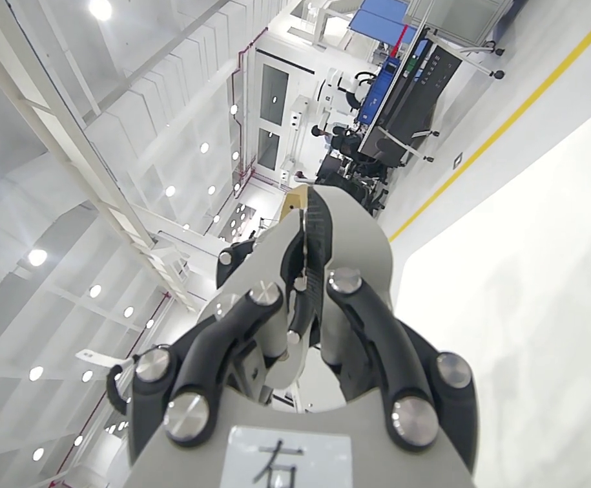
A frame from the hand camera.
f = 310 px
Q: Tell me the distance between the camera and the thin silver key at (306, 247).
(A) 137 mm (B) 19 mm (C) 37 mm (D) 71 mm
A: A
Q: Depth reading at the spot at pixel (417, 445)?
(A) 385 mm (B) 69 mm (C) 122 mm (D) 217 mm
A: B
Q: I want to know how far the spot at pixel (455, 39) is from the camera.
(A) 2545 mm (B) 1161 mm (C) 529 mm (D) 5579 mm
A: A
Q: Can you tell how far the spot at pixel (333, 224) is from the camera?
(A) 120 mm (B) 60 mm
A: A
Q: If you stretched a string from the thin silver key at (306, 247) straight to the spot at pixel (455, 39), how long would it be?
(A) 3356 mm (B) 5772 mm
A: A
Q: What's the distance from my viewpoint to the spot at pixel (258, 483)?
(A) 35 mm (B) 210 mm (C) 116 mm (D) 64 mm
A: D
